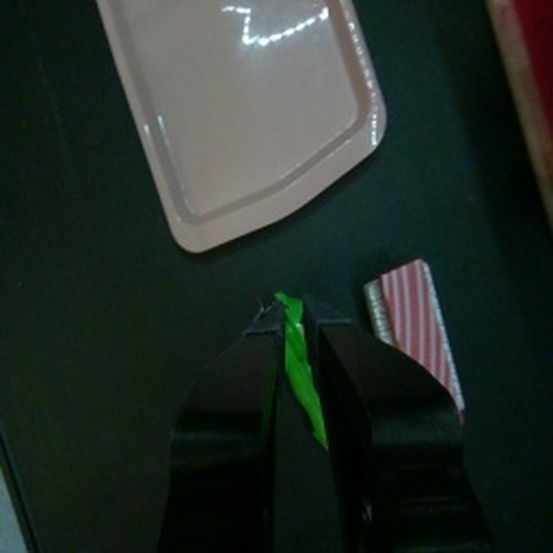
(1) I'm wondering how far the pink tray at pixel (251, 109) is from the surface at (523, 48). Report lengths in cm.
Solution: 17.8 cm
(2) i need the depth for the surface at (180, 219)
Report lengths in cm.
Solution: 23.3 cm
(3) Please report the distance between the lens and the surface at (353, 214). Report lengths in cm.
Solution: 23.1 cm
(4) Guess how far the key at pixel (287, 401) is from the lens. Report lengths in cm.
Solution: not in view
